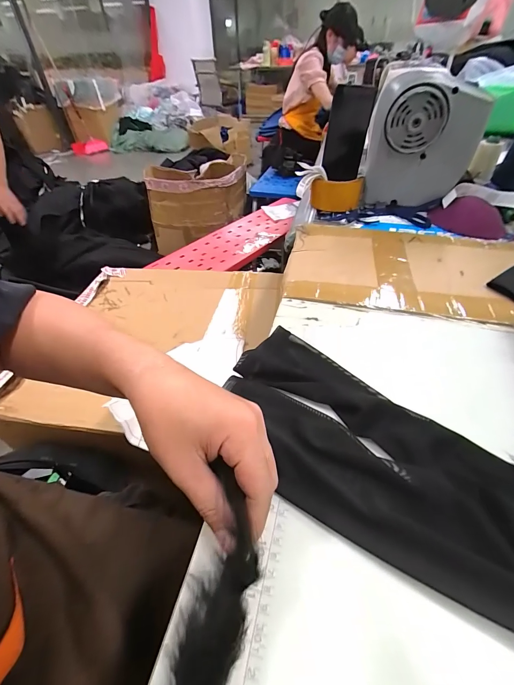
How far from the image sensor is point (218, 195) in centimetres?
153.6

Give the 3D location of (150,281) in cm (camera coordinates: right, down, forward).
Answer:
(-27.2, -15.7, 78.0)

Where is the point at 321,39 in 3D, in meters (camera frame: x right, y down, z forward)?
(0.314, -1.478, 1.485)

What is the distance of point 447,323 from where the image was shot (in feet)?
1.302

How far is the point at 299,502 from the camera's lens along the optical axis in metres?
0.245

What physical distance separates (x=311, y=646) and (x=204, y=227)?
67.01 inches

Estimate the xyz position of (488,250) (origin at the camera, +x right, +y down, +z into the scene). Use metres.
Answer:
(0.386, -0.153, 0.508)

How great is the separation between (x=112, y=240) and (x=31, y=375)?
146.0 centimetres

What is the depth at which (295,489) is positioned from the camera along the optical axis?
9.89 inches

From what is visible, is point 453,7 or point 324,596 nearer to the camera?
point 324,596

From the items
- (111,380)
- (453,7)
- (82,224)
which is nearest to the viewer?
(111,380)

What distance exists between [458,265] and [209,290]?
0.494m

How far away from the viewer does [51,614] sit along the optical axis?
293mm

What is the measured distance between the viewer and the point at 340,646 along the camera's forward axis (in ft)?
0.628

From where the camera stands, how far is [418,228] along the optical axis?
1.882ft

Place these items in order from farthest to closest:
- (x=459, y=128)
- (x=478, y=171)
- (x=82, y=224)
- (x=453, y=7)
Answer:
(x=82, y=224)
(x=453, y=7)
(x=478, y=171)
(x=459, y=128)

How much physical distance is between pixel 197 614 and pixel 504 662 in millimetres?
194

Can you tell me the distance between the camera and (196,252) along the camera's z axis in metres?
1.152

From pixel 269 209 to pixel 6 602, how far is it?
1426 millimetres

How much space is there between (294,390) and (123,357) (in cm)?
17.0

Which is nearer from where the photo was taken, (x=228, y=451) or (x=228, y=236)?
(x=228, y=451)

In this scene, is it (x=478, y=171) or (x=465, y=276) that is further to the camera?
(x=478, y=171)

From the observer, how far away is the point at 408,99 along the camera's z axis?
50.5 cm
